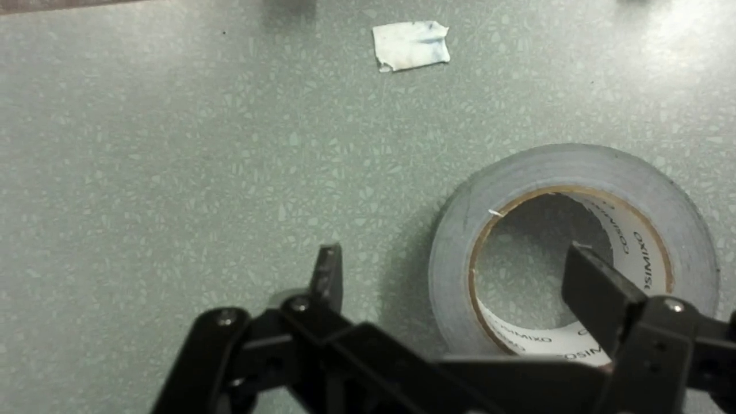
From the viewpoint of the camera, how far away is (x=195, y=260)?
267mm

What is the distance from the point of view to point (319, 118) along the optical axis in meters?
0.249

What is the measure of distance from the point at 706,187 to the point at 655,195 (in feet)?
0.248

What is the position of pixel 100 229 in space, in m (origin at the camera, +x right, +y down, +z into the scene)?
(-0.175, 0.014, 0.276)

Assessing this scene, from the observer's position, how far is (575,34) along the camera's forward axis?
0.223 metres

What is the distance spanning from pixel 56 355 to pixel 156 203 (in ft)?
0.422

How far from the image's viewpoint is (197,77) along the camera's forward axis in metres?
0.260

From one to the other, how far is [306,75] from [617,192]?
17.4 centimetres

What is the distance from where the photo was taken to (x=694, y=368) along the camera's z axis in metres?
0.112

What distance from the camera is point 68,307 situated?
282 millimetres

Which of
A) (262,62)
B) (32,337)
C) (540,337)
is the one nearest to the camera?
(540,337)

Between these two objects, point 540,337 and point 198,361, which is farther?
point 540,337

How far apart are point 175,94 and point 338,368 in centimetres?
23.2

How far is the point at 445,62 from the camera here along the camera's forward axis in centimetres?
23.5

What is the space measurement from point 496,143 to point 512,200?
2.42 inches

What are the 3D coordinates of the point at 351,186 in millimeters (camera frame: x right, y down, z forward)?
(-11, -13, 248)

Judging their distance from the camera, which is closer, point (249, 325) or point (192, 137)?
point (249, 325)

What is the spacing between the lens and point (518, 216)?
9.11 inches

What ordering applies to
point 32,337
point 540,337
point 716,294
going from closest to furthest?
point 716,294
point 540,337
point 32,337

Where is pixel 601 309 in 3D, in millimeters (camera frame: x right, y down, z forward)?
(74, 32, 134)

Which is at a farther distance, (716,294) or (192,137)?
(192,137)

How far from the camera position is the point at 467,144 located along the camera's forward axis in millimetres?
236

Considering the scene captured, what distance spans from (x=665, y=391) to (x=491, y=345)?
12.2 cm
